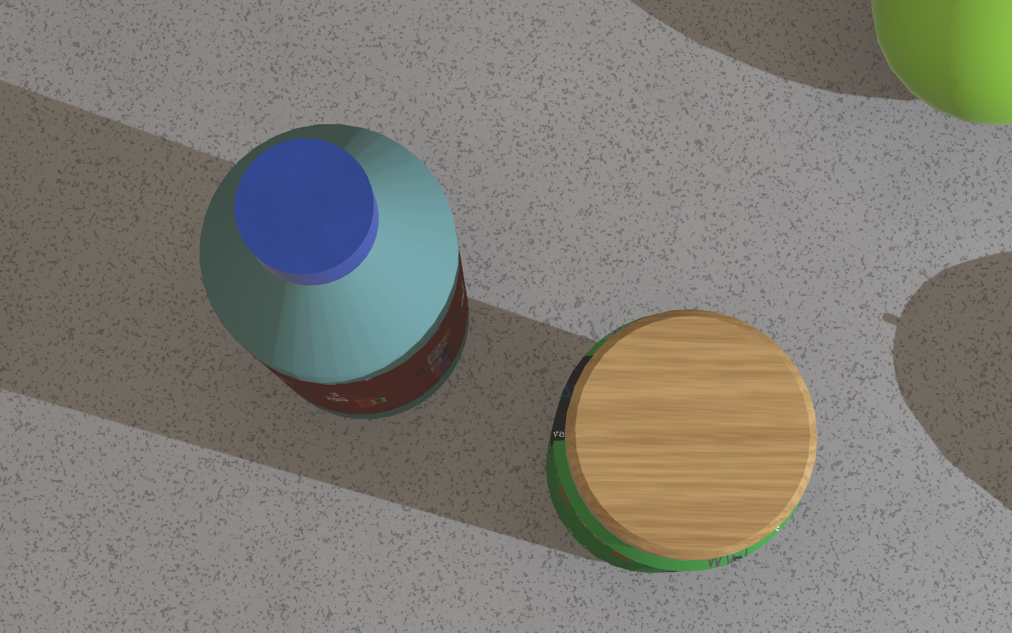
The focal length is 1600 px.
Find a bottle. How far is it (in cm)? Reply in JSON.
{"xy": [338, 269], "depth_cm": 34.5}
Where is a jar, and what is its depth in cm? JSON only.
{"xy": [681, 443], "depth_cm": 36.4}
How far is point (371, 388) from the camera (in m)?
0.414
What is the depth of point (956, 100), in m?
0.457
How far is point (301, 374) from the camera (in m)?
0.383
